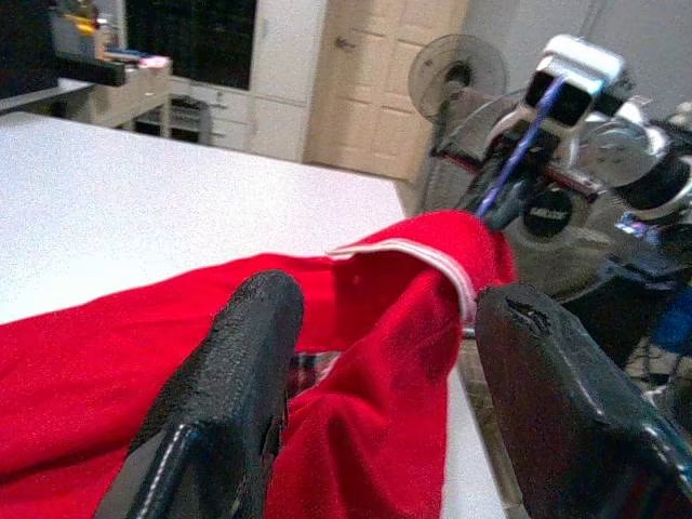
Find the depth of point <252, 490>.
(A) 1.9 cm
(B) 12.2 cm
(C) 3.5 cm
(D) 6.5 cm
D
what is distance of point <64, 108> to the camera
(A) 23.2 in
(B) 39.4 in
B
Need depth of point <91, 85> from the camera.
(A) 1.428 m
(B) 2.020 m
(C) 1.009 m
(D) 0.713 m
C
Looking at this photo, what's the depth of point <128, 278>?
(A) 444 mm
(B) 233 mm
A
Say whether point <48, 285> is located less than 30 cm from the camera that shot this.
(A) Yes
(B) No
B
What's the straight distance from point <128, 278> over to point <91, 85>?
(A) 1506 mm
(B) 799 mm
B
